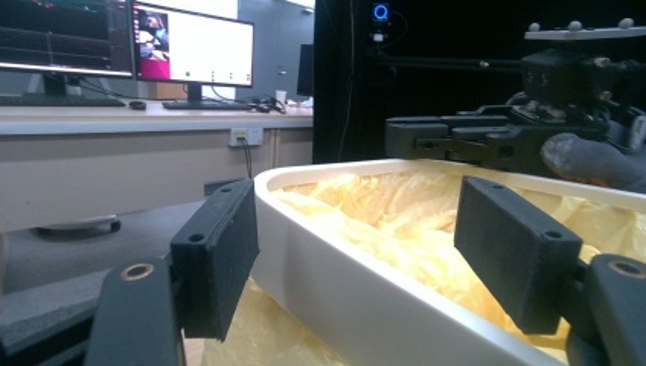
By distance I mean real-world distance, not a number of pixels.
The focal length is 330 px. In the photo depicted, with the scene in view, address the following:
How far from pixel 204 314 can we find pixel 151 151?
57.56 inches

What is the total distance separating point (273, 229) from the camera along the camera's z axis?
11.6 cm

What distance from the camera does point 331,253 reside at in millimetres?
88

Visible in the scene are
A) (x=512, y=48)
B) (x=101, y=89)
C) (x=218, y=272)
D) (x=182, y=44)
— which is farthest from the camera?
(x=101, y=89)

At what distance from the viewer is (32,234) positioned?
5.523ft

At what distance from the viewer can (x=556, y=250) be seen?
0.225 feet

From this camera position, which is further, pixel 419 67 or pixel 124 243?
pixel 124 243

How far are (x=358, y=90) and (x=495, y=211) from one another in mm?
1504

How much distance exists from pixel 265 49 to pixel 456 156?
4.843 m

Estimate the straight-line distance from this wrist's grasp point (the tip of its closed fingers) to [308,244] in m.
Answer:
0.026

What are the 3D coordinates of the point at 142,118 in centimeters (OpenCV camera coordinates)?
(-72.5, -25.9, 131.6)

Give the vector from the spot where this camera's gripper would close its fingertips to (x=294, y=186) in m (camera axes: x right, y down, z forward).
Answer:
(-0.026, -0.005, 0.073)

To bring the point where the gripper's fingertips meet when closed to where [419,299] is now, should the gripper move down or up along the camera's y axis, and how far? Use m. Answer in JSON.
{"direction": "down", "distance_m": 0.017}

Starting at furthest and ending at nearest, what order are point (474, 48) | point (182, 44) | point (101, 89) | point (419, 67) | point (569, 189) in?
point (101, 89), point (182, 44), point (419, 67), point (474, 48), point (569, 189)

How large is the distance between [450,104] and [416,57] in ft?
0.806

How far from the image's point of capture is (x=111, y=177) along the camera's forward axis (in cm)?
129.9

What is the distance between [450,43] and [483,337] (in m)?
1.409

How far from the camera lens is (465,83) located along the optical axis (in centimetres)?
123.4

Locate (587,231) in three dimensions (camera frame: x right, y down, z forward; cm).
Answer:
(15.9, 2.9, 19.7)

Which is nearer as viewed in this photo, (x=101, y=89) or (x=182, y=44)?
(x=182, y=44)

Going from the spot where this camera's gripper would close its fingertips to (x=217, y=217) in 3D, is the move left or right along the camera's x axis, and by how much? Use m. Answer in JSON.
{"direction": "left", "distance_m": 0.035}

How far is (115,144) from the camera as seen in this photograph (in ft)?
4.156

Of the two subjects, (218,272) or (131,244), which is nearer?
(218,272)

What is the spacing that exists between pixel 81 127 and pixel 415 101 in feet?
4.246

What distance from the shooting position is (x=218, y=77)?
1760mm

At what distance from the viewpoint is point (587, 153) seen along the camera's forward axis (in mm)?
213

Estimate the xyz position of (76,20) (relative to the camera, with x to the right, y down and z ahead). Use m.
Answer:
(-1.035, -0.680, 1.375)
